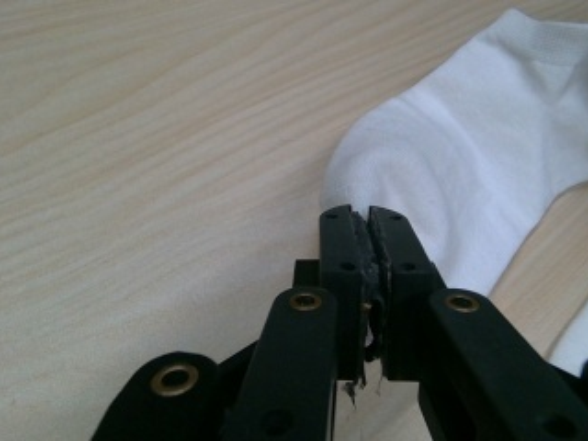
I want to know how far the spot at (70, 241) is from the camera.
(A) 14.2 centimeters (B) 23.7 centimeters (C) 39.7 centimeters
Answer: A
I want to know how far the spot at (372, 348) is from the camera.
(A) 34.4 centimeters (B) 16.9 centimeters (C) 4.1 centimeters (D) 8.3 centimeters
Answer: D
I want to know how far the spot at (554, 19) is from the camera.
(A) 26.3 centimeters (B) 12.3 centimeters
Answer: A
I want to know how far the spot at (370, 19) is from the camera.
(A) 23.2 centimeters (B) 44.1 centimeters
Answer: A
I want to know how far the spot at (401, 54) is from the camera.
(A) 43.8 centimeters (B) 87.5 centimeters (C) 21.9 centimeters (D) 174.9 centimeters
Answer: C
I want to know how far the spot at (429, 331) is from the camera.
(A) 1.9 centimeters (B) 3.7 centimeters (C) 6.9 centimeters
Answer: C
